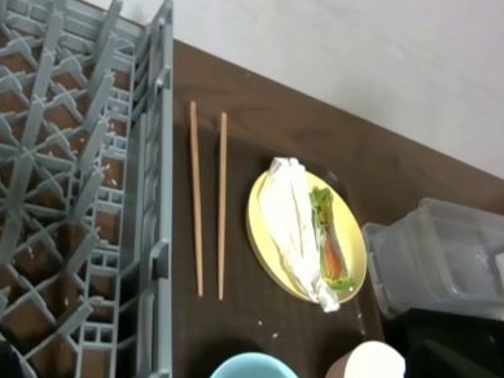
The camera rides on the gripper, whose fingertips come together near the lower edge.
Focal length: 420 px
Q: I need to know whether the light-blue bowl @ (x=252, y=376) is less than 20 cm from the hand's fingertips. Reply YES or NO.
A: NO.
